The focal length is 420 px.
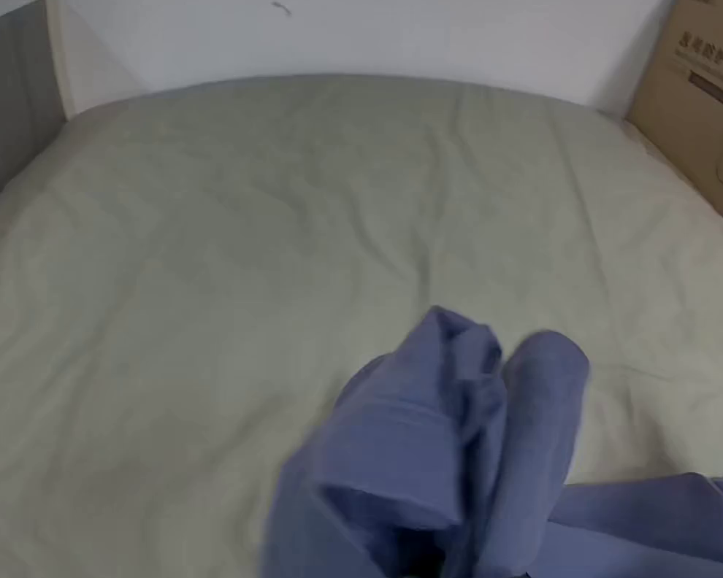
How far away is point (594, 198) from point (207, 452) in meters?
0.570

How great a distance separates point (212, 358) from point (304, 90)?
666 mm

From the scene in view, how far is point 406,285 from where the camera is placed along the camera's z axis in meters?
0.373

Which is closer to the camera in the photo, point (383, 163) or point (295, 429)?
point (295, 429)

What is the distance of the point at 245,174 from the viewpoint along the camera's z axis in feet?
1.732

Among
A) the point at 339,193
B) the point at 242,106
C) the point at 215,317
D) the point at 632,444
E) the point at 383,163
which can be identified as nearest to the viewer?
the point at 632,444

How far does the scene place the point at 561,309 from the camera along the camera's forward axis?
14.08 inches

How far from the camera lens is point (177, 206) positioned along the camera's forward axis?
47.8 centimetres

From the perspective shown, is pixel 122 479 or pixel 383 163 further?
pixel 383 163

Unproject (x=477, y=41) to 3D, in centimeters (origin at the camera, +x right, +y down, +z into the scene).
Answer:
(23.0, -60.6, 87.2)

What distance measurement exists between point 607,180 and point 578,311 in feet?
1.198

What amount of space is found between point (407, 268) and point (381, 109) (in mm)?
451

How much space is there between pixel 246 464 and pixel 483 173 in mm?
469

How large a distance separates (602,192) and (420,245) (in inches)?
13.57

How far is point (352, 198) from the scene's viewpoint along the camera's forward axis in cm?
48.1

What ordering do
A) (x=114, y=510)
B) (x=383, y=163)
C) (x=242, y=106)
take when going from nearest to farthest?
(x=114, y=510) < (x=383, y=163) < (x=242, y=106)

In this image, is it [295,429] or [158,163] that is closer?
[295,429]

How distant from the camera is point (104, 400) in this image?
28.7cm

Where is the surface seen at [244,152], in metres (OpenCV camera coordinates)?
(-0.173, -0.199, 0.579)

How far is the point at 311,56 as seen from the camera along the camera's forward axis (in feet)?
3.001

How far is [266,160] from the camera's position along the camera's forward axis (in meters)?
0.555

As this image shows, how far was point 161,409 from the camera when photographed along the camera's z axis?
0.281 meters

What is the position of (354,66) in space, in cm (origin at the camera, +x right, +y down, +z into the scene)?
(-4.3, -53.4, 93.0)
